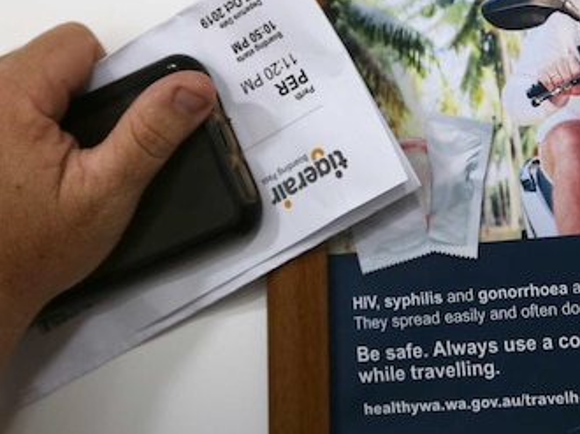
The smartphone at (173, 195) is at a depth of 491 mm.
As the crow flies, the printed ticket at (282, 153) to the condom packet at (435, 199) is 57 mm.
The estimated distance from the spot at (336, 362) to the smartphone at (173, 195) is 82 mm.
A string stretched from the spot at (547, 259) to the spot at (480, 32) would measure 82 mm.
